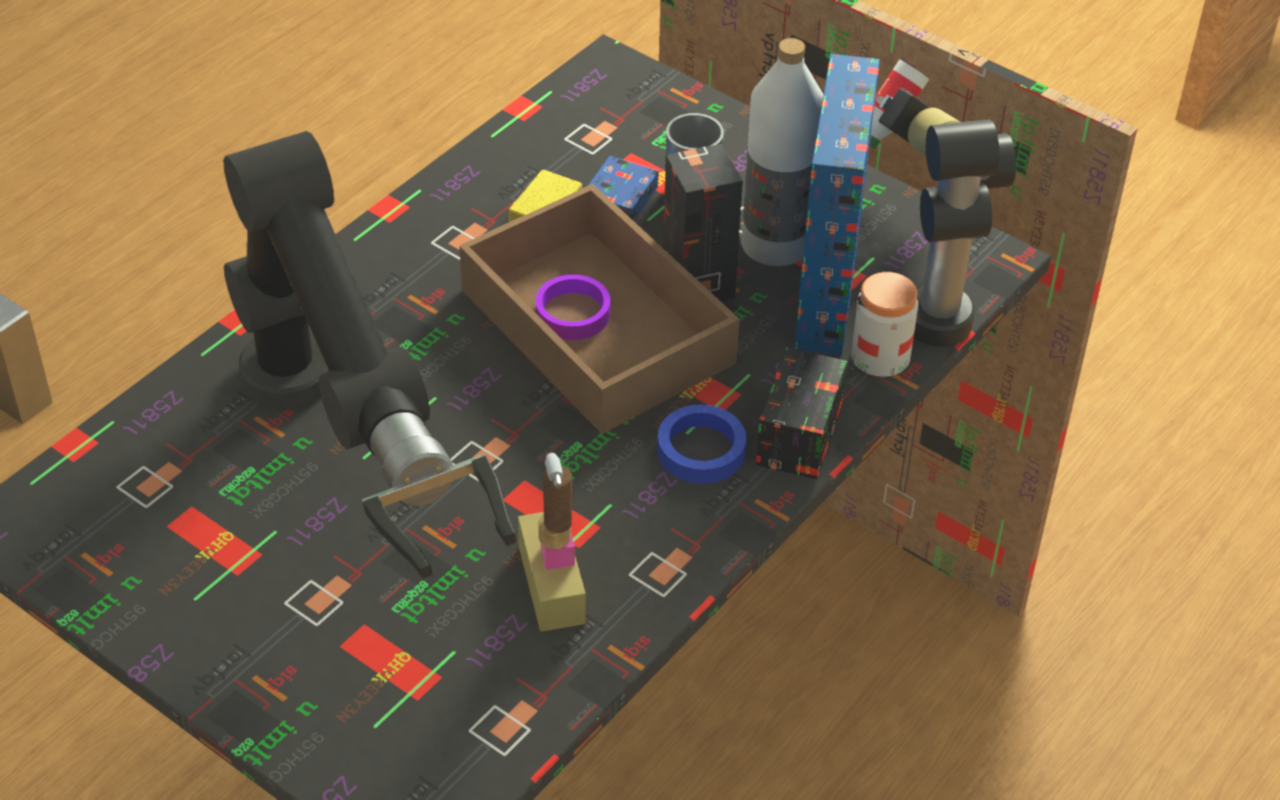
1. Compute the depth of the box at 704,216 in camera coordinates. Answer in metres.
2.57
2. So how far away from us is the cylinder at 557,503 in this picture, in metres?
2.25
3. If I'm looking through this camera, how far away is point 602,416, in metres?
2.51
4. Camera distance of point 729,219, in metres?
2.59
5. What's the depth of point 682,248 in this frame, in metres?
2.61
